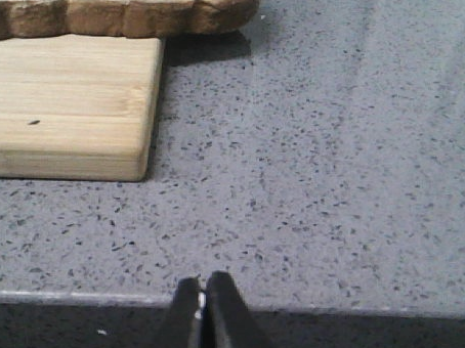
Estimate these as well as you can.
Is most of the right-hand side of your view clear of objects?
Yes, it's clear.
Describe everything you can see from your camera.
A speckled grey surface fills most of the view, with a pale wooden board at the left. Behind the board is a darker brown object with a bumpy, wavy edge, and the dark tips of my gripper show at the bottom.
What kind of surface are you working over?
It is a smooth, speckled grey surface that looks like stone.
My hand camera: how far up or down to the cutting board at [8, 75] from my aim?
Up: 36 mm.
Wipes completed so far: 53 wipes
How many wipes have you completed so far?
53 wipes.
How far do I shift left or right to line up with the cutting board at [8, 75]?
Left: 85 mm.
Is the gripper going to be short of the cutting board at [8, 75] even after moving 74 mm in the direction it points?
Yes.
